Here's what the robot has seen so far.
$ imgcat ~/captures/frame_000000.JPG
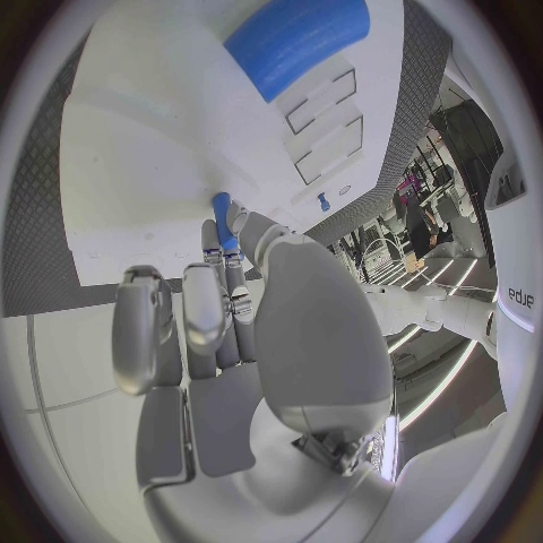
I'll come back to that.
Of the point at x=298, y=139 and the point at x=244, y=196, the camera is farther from the point at x=244, y=196.
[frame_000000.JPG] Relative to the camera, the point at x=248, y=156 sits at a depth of 113 mm.
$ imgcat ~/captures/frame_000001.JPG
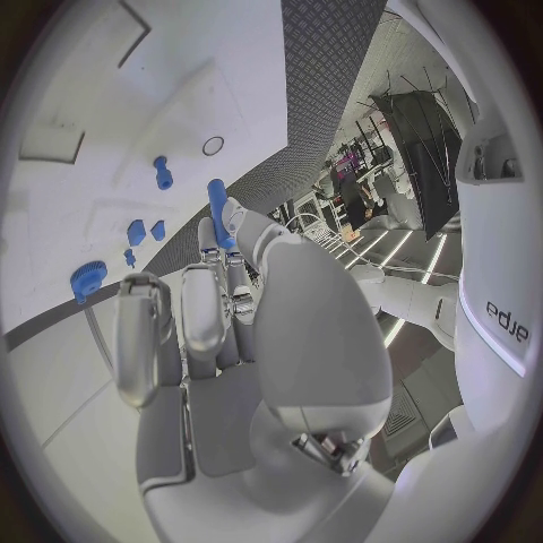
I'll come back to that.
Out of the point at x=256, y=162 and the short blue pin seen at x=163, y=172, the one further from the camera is the point at x=256, y=162.
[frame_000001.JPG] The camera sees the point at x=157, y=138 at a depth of 80 mm.
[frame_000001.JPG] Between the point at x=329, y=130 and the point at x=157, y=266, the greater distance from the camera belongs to the point at x=157, y=266.
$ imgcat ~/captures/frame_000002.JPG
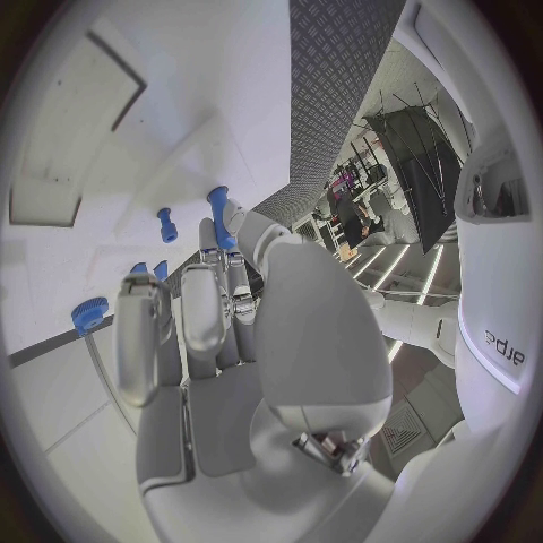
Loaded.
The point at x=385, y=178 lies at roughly 1839 mm from the camera.
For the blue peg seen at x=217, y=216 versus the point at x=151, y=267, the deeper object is the point at x=151, y=267.
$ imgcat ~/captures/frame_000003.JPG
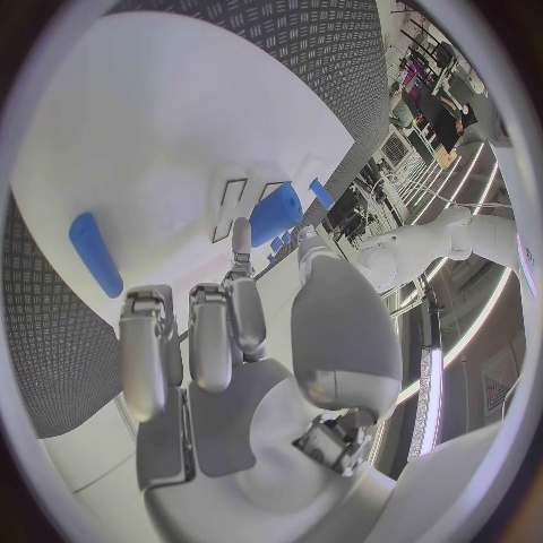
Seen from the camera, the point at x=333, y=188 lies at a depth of 390 mm.
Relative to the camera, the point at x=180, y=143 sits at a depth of 62 mm.
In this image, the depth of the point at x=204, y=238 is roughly 139 mm.
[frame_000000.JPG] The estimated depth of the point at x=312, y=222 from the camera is 308 mm.
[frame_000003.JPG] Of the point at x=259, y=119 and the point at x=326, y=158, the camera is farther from the point at x=326, y=158.
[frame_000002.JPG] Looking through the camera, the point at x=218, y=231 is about 121 mm away.
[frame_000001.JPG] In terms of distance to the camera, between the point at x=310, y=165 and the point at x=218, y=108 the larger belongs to the point at x=310, y=165.
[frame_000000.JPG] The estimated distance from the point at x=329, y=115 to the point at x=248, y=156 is 70 mm.
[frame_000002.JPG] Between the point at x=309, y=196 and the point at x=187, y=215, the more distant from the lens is the point at x=309, y=196.
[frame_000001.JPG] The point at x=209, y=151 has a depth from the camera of 130 mm.
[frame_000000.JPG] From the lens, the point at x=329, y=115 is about 85 mm away.
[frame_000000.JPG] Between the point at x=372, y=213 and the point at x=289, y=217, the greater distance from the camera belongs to the point at x=372, y=213.
